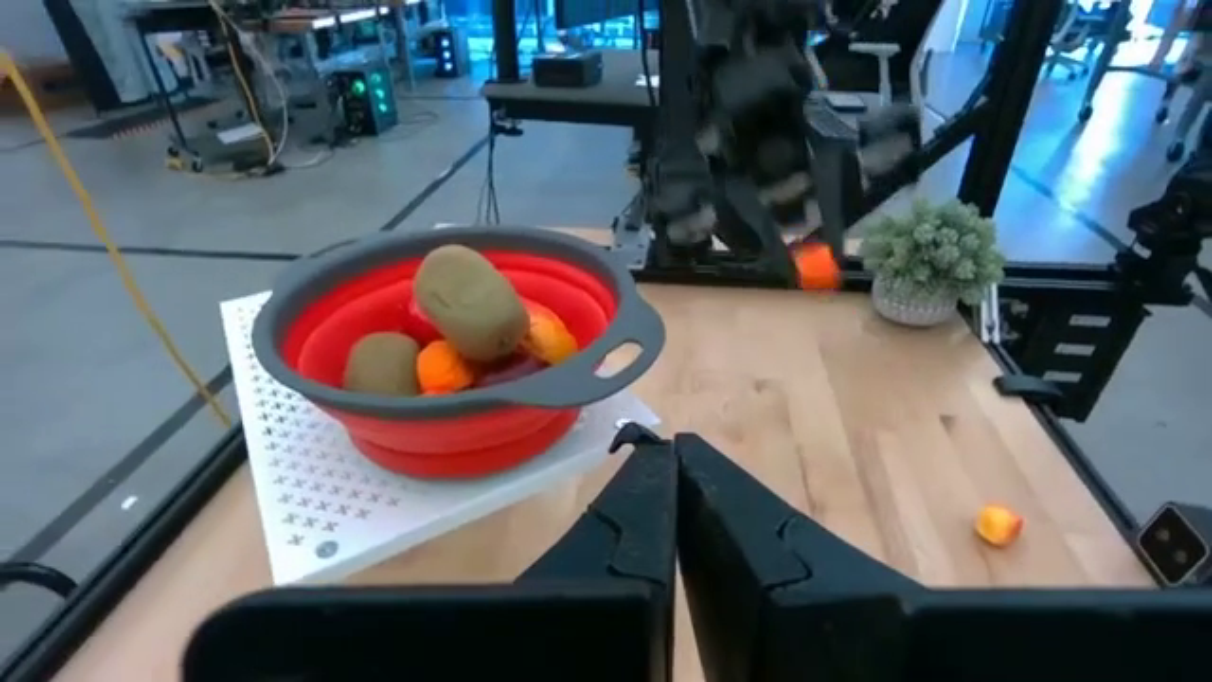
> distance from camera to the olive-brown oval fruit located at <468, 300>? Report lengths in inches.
Approx. 12.3 inches.
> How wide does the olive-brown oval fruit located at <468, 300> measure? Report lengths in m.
Approx. 0.042 metres.
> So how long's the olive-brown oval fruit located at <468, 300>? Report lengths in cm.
Approx. 6.8 centimetres.
